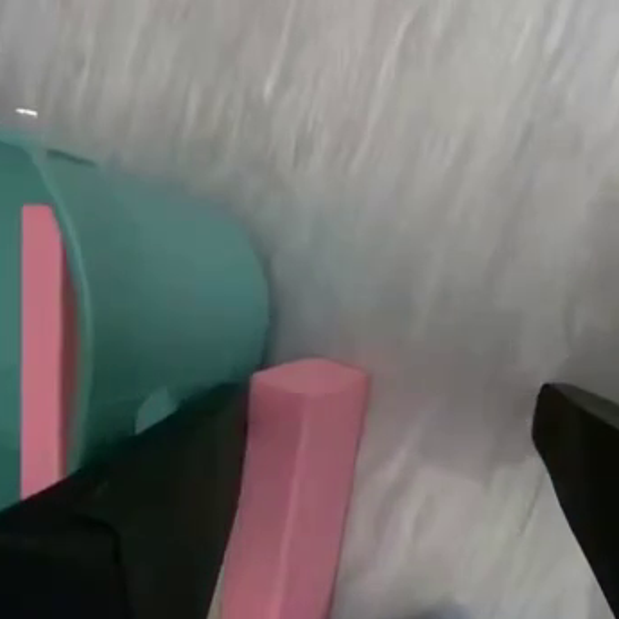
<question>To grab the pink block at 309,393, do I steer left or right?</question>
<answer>Left</answer>
